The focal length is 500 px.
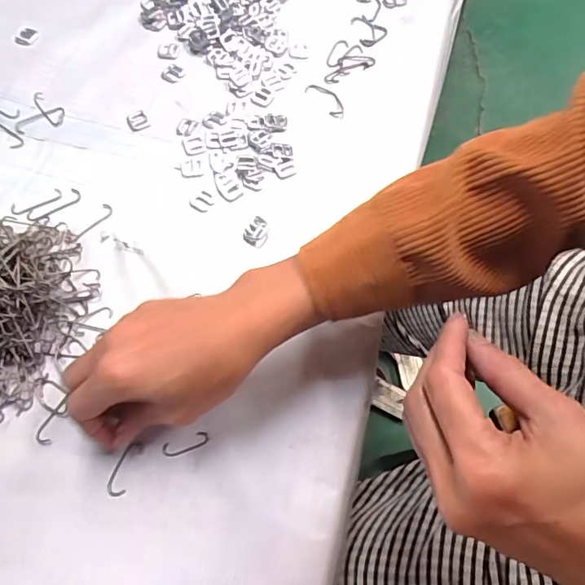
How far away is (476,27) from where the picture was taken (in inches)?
61.06

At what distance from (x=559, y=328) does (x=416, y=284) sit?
25.0 cm

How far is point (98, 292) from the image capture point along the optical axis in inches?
14.38

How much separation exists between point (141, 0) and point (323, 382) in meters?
0.413

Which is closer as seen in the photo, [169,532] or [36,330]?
[169,532]

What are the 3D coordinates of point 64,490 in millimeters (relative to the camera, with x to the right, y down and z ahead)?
(-144, 125, 316)

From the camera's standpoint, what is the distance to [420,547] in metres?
0.409

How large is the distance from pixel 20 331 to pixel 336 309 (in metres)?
0.219

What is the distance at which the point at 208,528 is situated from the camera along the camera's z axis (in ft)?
1.004

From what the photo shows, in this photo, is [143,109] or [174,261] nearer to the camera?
[174,261]

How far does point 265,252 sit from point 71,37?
288mm

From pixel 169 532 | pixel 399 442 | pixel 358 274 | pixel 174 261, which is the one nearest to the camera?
pixel 358 274

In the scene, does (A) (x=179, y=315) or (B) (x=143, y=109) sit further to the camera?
(B) (x=143, y=109)

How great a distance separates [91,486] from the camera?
31.6cm

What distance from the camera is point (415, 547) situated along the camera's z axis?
410mm

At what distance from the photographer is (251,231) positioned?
15.24 inches

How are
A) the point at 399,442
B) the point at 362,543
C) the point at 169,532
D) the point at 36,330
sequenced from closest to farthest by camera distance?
the point at 169,532, the point at 36,330, the point at 362,543, the point at 399,442

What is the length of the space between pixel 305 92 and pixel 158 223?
0.176 m

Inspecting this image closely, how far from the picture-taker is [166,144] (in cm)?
41.8

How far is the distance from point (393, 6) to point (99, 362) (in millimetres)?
434

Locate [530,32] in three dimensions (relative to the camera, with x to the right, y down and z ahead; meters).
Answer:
(0.779, -0.852, 1.643)

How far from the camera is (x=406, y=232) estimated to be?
0.257 meters

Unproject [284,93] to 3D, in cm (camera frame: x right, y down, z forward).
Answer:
(-0.7, -17.5, 43.9)
